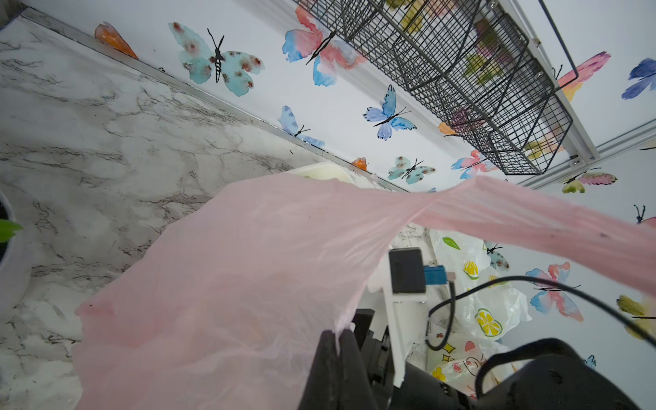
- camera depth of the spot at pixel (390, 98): 50 centimeters
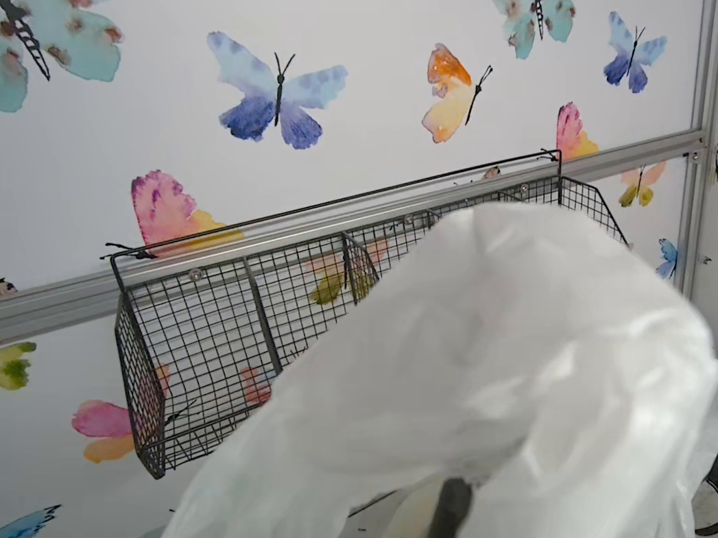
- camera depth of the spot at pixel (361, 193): 58 centimeters
